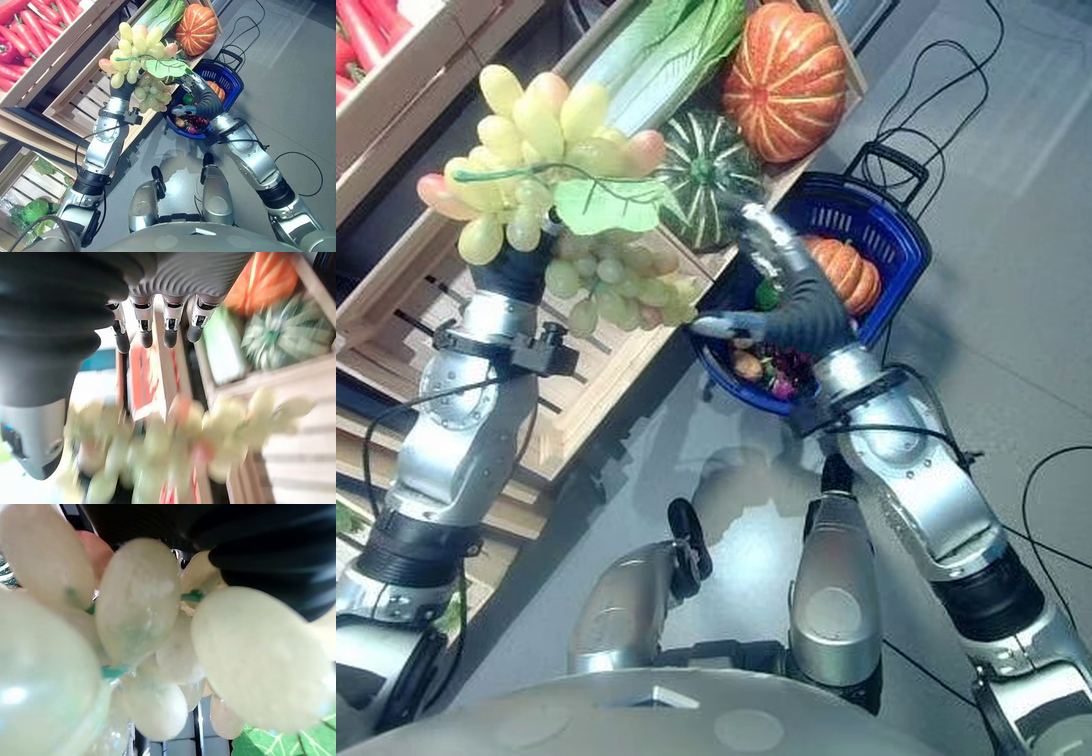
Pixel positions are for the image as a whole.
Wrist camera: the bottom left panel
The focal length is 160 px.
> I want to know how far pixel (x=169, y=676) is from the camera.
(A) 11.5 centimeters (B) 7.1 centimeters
B
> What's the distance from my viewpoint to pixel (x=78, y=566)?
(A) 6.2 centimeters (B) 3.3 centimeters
A
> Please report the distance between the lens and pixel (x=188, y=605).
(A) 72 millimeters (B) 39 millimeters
A
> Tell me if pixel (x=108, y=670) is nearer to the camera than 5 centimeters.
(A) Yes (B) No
B
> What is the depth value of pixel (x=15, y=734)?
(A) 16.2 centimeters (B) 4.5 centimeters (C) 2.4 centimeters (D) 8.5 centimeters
B
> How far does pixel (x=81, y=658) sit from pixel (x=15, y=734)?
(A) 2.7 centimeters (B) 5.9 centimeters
A
